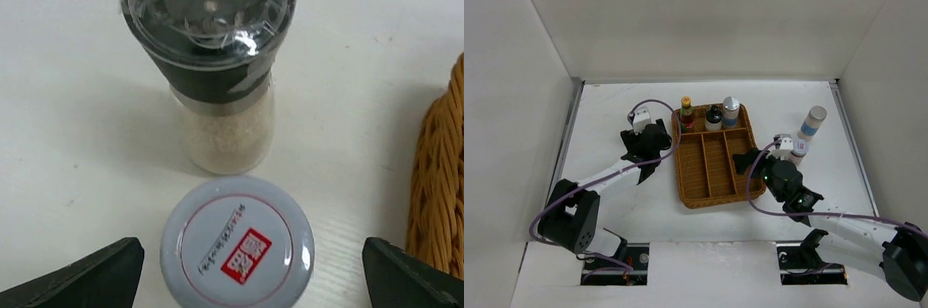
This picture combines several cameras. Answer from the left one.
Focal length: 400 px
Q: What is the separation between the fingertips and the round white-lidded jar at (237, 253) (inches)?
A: Roughly 0.3 in.
